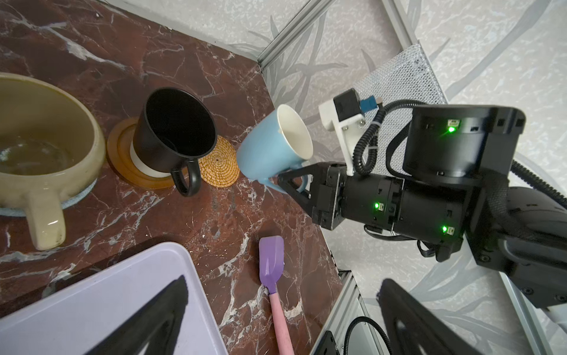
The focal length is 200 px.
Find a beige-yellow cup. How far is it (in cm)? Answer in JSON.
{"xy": [52, 139], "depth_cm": 22.0}
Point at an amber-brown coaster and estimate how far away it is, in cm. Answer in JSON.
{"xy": [219, 166], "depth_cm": 39.4}
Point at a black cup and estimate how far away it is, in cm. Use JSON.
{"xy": [190, 138], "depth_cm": 30.7}
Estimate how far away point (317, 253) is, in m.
0.56
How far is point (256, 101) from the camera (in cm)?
56.2
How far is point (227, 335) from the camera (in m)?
0.31
